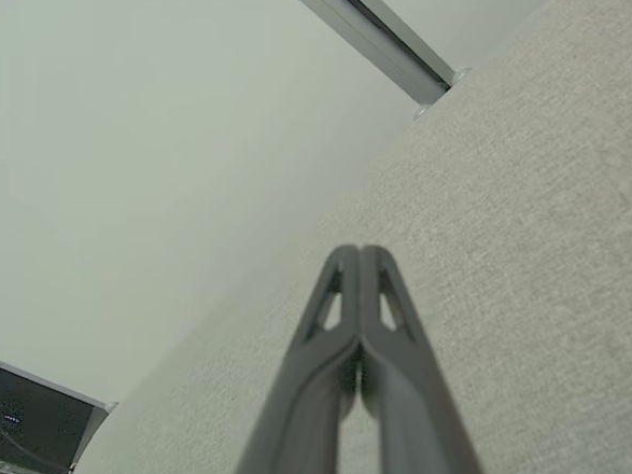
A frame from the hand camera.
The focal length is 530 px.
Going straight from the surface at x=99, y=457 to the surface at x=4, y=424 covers 185 centimeters.
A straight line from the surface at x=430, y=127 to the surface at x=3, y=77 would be 62 centimeters long.
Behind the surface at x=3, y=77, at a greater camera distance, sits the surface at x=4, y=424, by 138 centimeters.
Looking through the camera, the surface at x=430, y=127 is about 39 centimeters away.
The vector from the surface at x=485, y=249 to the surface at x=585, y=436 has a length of 10 centimeters.
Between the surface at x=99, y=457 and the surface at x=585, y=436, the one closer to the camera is the surface at x=585, y=436.
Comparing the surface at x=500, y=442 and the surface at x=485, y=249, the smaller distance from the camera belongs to the surface at x=500, y=442.
